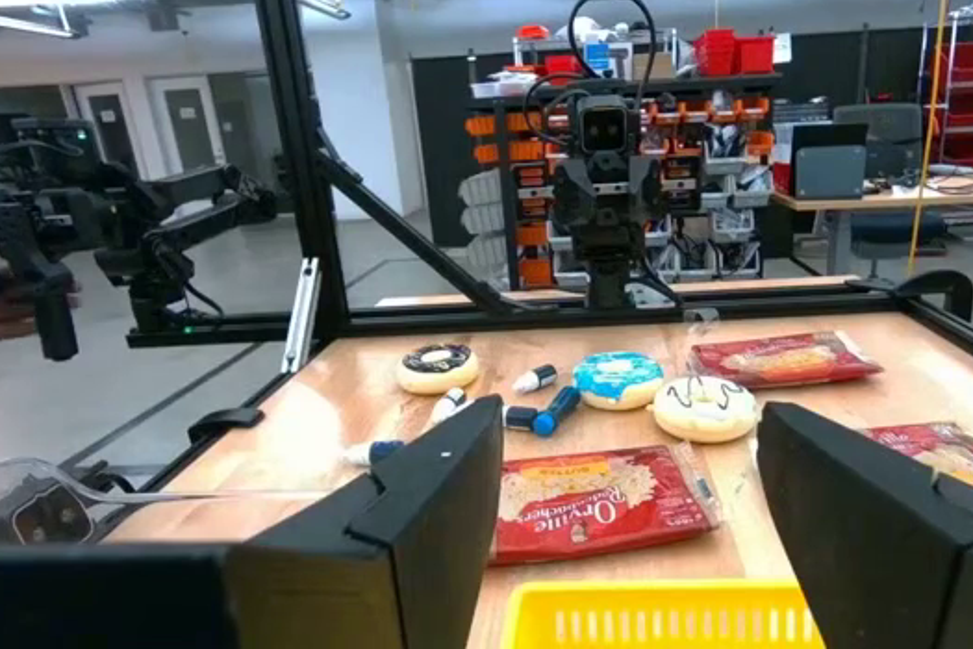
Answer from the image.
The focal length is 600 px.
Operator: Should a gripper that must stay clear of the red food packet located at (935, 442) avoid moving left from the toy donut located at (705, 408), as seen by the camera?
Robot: no
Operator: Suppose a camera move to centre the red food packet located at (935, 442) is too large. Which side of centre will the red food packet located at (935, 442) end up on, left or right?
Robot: left
